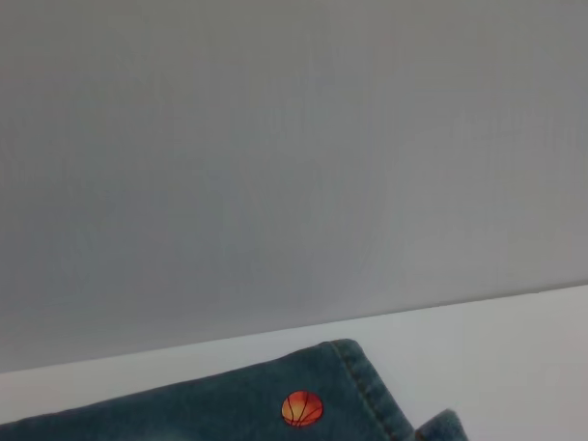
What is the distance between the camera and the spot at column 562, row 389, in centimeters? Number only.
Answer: 39.3
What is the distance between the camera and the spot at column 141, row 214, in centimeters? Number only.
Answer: 39.6
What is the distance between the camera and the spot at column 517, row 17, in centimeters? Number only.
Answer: 34.1
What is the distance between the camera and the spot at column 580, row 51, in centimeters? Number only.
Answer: 35.6
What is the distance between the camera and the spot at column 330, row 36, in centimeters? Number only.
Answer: 33.8
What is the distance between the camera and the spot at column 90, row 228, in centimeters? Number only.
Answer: 39.8
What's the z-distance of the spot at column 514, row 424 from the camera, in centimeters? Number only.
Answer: 37.6
